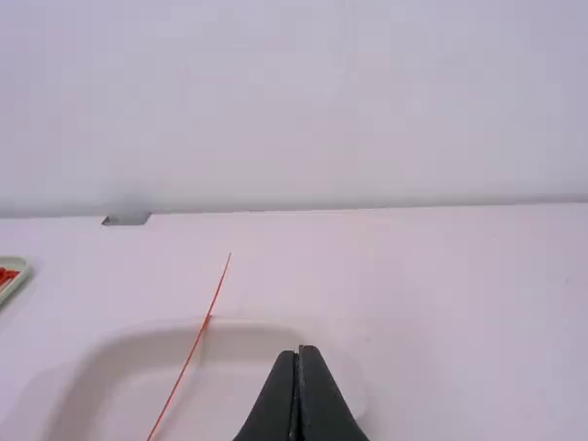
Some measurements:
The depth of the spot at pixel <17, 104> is 0.523 m.
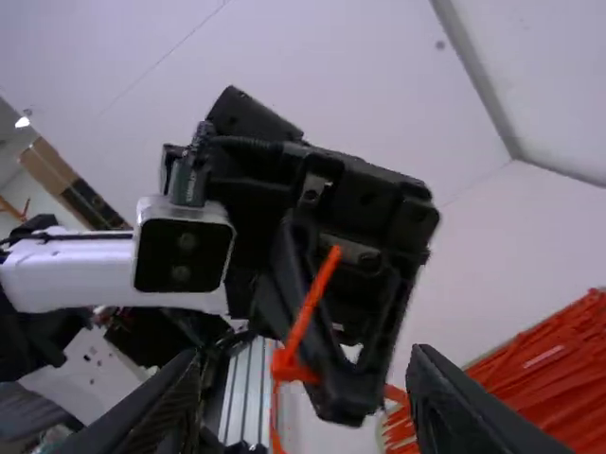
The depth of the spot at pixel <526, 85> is 0.657 m.
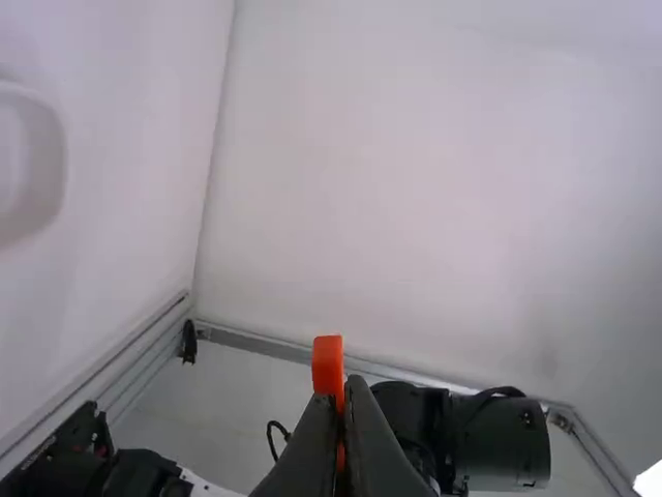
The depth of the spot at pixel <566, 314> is 0.975 m.
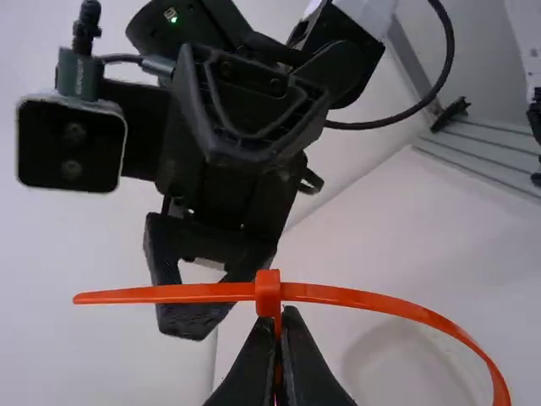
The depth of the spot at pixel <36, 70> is 0.782 m.
